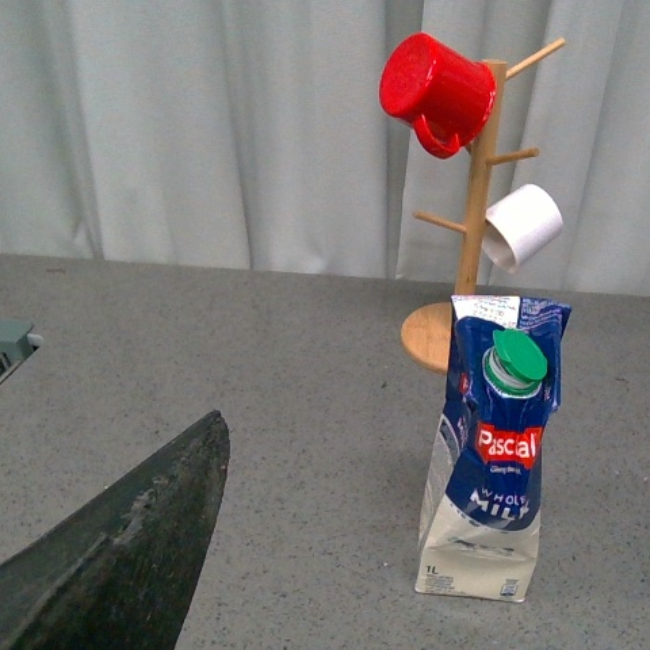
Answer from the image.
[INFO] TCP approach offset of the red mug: 37 cm.
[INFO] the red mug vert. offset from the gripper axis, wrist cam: Up 2 cm.
